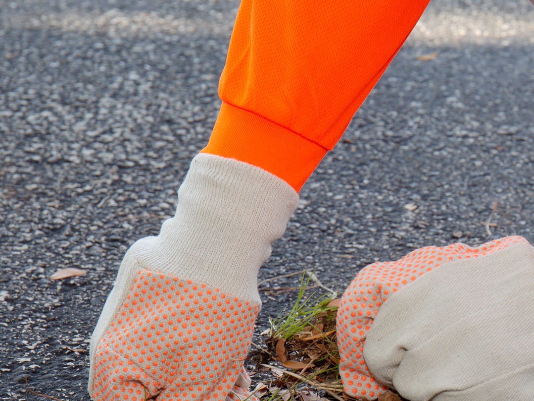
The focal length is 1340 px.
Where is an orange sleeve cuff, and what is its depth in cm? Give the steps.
Pixel: (264, 145)
Opposite edges: (215, 125), (315, 167)
Span in the image = sqrt((315 - 215)**2 + (167 - 125)**2) = 108 px
Real span ~ 6.7 cm
Distance = focal length * real span / span in the image = 1340 * 6.7 / 108 = 83.1 cm
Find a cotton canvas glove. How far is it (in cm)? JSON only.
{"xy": [498, 324], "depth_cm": 81.7}
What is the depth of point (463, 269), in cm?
83.1
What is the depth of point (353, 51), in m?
0.811
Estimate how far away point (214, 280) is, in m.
0.827
